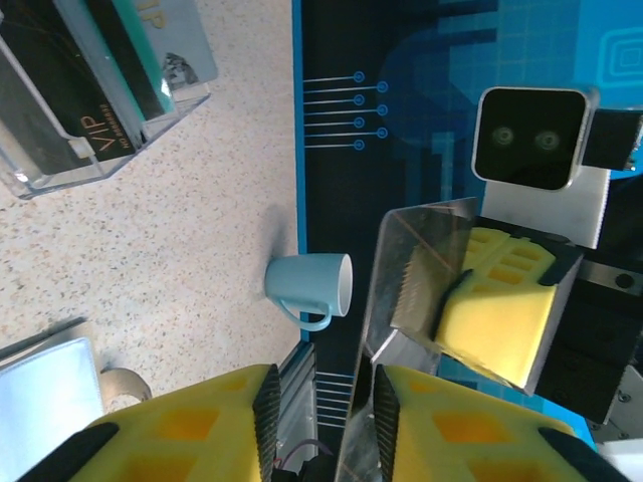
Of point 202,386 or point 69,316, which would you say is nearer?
point 202,386

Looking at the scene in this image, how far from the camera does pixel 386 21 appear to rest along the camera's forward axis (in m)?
0.625

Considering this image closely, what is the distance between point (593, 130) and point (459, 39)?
524 mm

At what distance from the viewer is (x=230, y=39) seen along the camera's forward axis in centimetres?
41.9

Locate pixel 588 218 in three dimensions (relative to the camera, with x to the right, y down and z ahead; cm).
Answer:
(12.0, -1.0, 17.4)

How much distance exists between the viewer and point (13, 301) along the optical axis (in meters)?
0.207

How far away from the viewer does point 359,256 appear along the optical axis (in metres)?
0.701

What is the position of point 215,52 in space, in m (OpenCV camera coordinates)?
(-0.107, -0.189, 0.391)

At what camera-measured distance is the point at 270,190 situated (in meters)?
0.535

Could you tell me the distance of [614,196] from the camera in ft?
0.719

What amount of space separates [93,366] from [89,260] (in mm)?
67

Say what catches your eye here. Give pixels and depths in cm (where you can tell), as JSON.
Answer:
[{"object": "blue mug", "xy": [311, 286], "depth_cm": 49.4}, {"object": "clear tray", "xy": [90, 121]}]

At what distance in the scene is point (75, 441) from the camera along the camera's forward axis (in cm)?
5.7

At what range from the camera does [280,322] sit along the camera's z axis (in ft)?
1.924

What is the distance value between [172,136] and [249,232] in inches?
6.76

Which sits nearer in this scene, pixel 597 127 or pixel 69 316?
pixel 597 127

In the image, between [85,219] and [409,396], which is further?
[85,219]

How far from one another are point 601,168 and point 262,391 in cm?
16.3
